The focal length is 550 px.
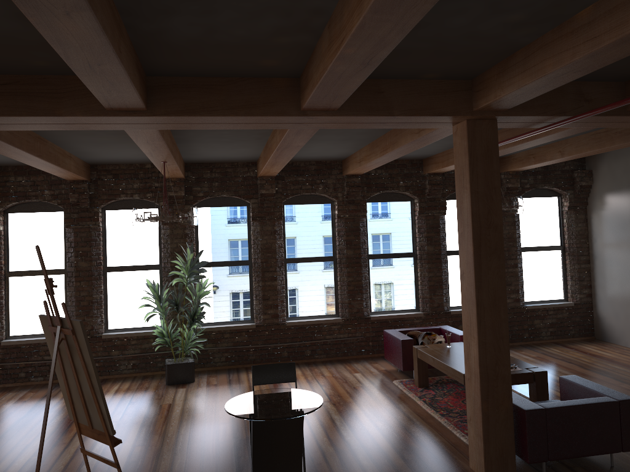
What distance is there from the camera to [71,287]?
28.2ft

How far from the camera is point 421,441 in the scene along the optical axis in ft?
18.1

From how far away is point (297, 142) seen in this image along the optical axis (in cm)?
579

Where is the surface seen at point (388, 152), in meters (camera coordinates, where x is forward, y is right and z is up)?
(6.86, 0.93, 0.73)

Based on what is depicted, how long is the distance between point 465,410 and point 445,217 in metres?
4.25

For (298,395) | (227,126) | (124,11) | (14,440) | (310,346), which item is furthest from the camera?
(310,346)

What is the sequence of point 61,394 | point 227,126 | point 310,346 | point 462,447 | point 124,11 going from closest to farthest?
point 124,11
point 227,126
point 462,447
point 61,394
point 310,346

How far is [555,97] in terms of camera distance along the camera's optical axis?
15.5 ft

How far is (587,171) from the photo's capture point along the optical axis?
1002 cm

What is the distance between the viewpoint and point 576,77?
3.66m

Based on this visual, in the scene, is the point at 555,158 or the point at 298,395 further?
the point at 555,158

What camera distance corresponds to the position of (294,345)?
9.13 metres

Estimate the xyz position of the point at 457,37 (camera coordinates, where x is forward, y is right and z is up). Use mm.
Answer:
(3561, 931, 1136)

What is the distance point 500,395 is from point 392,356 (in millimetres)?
3591

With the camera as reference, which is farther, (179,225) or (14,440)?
(179,225)

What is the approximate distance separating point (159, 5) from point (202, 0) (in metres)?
0.24

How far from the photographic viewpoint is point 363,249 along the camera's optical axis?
9469mm

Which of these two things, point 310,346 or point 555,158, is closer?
point 555,158

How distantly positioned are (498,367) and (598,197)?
6.54m

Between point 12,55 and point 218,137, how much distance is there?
3.34 m

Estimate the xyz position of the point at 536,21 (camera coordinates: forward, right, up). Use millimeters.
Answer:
(3338, 1354, 1163)

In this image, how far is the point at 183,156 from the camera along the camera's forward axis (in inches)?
323

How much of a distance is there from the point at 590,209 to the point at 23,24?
982 centimetres
